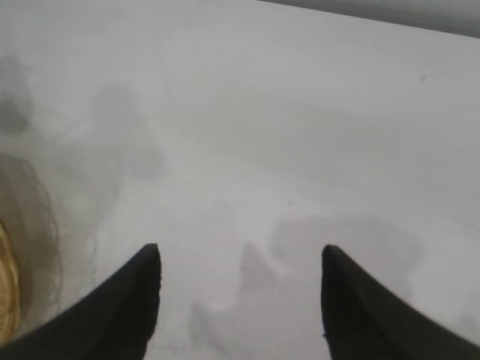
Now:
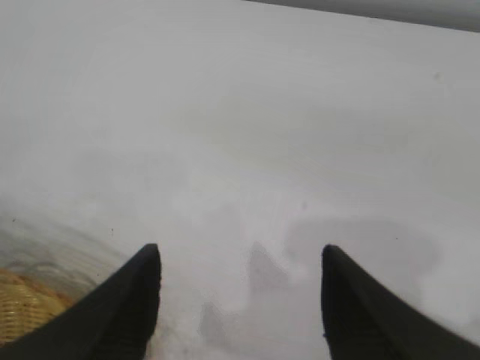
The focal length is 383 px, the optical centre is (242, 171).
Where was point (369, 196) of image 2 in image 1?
[357, 194]
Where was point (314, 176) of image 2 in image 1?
[303, 174]
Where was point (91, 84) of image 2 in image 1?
[76, 79]
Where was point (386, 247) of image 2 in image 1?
[373, 245]
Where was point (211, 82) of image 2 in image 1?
[200, 79]
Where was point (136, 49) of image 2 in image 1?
[123, 45]
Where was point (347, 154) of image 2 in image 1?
[335, 153]
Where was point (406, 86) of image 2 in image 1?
[393, 86]
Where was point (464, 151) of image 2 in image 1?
[450, 151]
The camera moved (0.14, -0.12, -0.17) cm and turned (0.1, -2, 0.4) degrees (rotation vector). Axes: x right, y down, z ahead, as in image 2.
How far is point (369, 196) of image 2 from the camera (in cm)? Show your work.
Same point in image 1: (357, 194)
Lens distortion: small
Without the rotation = (357, 194) rotated by (-0.1, 2, -0.4) degrees = (372, 194)
Parallax in x = 372 - 369 = 3 px, too small to triangulate
Depth ≈ 27.7 cm
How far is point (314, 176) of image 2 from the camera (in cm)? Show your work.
Same point in image 1: (303, 174)
Lens distortion: small
Without the rotation = (303, 174) rotated by (-0.1, 2, -0.4) degrees = (317, 174)
Parallax in x = 317 - 314 = 3 px, too small to triangulate
Depth ≈ 29.1 cm
